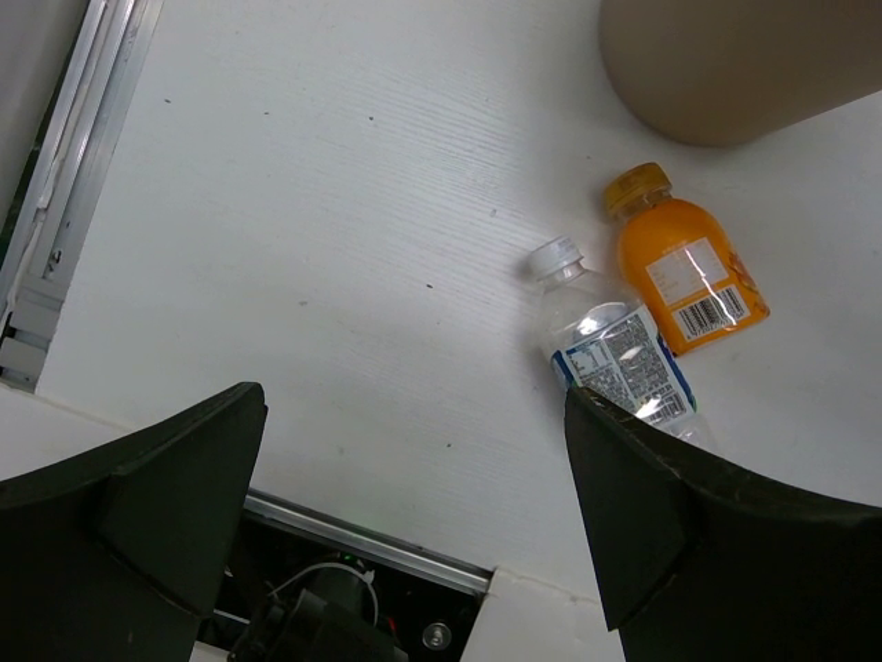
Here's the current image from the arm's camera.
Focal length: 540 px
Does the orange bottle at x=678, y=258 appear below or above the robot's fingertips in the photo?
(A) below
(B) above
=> B
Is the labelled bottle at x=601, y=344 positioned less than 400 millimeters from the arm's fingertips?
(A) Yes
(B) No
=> A
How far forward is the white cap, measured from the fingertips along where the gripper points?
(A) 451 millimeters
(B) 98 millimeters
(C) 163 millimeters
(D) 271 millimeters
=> C
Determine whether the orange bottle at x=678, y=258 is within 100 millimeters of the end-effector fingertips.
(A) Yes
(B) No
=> B
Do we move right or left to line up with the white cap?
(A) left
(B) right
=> B
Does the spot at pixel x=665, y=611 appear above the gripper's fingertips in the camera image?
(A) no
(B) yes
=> A
